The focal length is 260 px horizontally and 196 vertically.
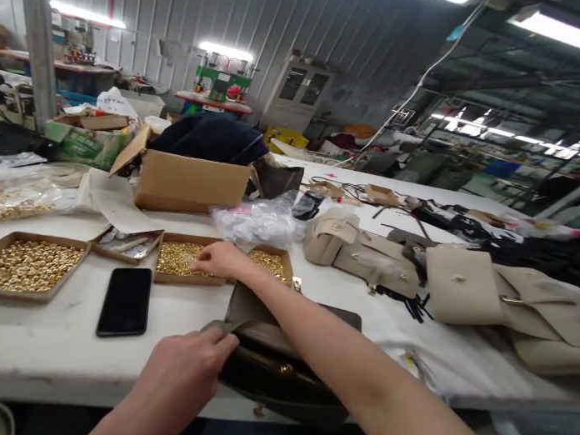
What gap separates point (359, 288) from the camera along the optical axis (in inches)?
32.40

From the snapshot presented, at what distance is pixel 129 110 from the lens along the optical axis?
1064 millimetres

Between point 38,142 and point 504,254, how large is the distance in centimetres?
175.5

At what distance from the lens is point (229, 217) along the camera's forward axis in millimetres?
739

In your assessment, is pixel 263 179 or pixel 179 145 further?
pixel 263 179

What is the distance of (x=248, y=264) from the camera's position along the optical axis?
19.22 inches

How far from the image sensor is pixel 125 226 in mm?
576

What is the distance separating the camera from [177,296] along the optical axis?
0.551 m

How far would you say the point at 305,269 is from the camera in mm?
787

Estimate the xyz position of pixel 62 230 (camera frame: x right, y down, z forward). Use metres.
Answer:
(-0.527, 0.046, 0.518)

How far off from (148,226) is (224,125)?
42.5 centimetres

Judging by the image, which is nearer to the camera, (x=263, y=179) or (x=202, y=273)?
(x=202, y=273)

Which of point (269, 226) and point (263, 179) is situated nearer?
point (269, 226)

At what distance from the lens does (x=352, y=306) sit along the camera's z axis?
0.761 metres

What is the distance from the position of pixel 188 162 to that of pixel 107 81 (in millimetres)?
5377

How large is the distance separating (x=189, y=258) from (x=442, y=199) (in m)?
2.083

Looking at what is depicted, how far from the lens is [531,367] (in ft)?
2.679

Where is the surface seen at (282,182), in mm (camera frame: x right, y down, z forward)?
(-27, -154, 878)

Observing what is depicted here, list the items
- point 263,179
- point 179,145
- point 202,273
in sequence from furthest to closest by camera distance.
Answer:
point 263,179, point 179,145, point 202,273

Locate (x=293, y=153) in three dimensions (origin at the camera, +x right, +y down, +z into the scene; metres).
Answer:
(0.018, -0.618, 1.907)

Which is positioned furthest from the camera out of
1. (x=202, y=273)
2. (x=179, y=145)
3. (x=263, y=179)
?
(x=263, y=179)

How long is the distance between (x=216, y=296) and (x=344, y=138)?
566.3cm

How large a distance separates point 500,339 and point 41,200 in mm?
1312
